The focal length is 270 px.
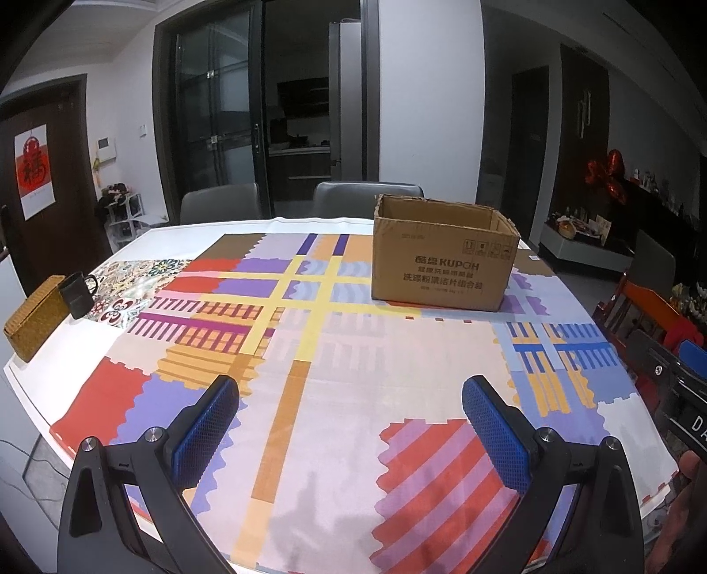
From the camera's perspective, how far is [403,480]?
22.6 centimetres

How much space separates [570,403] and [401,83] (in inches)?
61.29

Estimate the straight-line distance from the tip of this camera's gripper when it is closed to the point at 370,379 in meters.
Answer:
0.218

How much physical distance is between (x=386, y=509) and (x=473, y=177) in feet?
5.360

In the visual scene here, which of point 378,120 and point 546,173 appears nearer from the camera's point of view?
point 378,120

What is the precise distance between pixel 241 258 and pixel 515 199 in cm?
339.3

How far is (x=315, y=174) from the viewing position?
3.257 metres

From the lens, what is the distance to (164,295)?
0.501 metres

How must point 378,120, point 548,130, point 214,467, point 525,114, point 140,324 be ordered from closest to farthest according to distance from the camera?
point 214,467, point 140,324, point 378,120, point 548,130, point 525,114

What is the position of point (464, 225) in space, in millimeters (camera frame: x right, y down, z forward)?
(229, -150, 497)

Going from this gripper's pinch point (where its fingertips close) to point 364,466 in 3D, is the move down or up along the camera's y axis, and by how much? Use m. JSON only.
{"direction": "down", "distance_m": 0.135}

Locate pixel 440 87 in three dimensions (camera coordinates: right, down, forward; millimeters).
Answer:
(488, -1155, 1080)

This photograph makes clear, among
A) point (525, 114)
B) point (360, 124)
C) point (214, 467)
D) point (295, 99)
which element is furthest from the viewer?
point (295, 99)

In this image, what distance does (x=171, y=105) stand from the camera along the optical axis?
1259mm

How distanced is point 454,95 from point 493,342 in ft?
4.694

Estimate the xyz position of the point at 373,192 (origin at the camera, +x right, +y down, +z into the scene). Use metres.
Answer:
(0.077, -0.356, 0.849)

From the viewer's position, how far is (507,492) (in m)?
0.196

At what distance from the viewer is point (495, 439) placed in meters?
0.073

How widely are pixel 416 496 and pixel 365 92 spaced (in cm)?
165.9

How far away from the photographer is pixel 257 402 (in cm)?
30.4

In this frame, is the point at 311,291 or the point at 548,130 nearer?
the point at 311,291

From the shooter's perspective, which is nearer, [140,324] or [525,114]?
[140,324]

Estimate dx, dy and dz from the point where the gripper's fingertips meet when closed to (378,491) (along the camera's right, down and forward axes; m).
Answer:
(0.027, 0.152, 0.087)

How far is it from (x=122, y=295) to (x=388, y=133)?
4.695ft

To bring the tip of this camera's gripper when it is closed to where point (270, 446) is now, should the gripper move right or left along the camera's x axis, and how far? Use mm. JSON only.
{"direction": "left", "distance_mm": 87}

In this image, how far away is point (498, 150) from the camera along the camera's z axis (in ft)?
9.362

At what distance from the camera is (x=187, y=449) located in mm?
61
